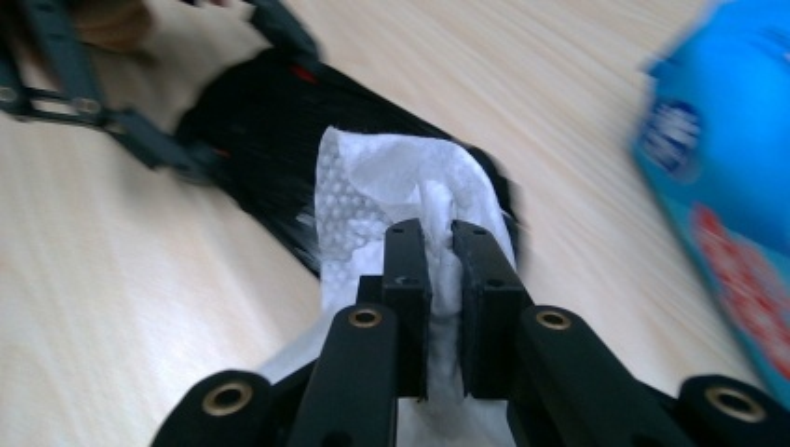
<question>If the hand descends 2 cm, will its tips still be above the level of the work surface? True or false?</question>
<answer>True.</answer>
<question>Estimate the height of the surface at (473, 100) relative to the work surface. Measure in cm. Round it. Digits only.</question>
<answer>0</answer>
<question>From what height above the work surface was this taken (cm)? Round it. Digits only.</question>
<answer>14</answer>
